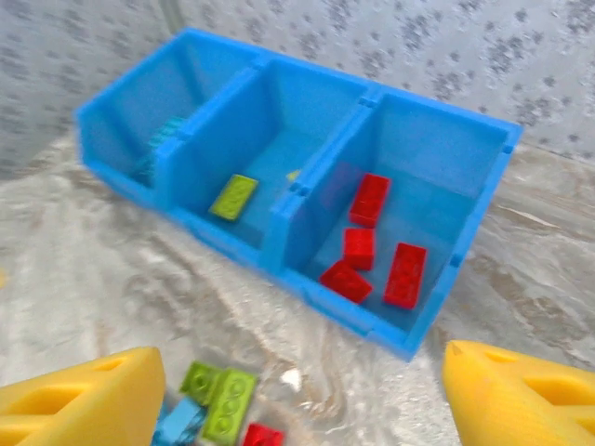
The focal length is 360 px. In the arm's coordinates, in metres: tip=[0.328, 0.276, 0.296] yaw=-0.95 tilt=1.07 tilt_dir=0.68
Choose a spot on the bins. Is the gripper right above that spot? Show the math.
Bins: pixel (437, 130)
Where the gripper would land: below the picture
Offset right in the picture: about 0.134 m
Offset up in the picture: about 0.288 m
Picture right, in the arm's axes = (cos(yaw), sin(yaw)) = (cos(-0.95), sin(-0.95)) = (0.582, -0.813)
Picture up, in the arm's axes = (-sin(yaw), cos(yaw)) = (0.813, 0.582)
Move = offset right * picture right + offset up * picture up = 0.134 * (0.582, -0.813) + 0.288 * (0.813, 0.582) = (0.312, 0.059) m
New position = tip + move = (0.328, 0.276) + (0.312, 0.059) = (0.640, 0.335) m
Length of the move = sqrt(0.312^2 + 0.059^2) = 0.318 m
Lined up (within 0.02 m)? 0.318 >= 0.02, so no
